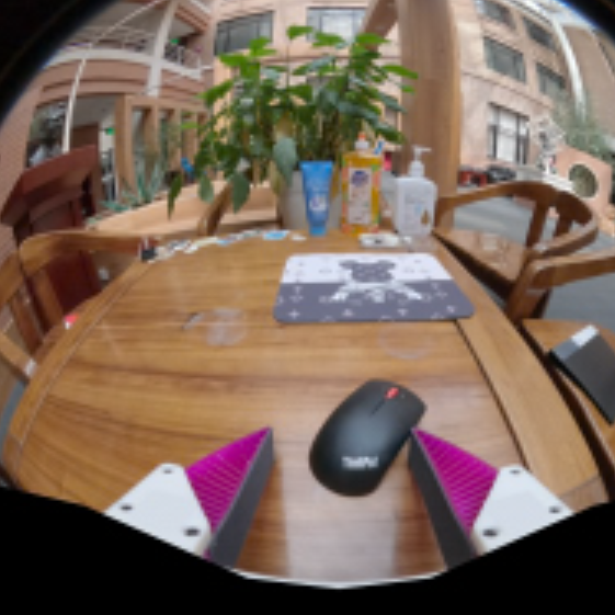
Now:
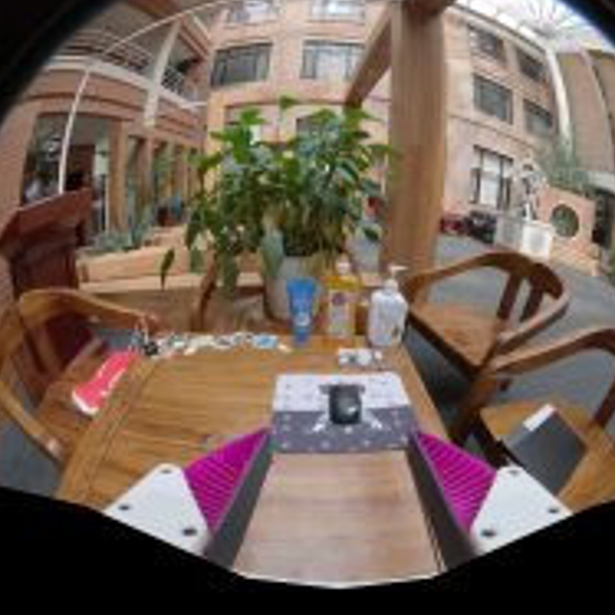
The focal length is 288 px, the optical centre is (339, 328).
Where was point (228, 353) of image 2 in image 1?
[234, 246]
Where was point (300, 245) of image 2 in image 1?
[316, 155]
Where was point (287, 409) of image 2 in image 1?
[299, 281]
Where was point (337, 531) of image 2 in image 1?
hidden
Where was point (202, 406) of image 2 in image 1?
[195, 288]
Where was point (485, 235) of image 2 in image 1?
hidden
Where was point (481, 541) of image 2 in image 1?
on the gripper
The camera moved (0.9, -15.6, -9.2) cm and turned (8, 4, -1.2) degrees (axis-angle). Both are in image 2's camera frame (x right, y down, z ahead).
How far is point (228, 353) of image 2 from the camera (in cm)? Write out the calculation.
Match in image 1: (234, 246)
Lens distortion: too large to triangulate
Depth by eye ~ 65.1 cm
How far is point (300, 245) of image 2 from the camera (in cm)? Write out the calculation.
Match in image 1: (316, 155)
Lens distortion: too large to triangulate
Depth by eye ~ 104.6 cm
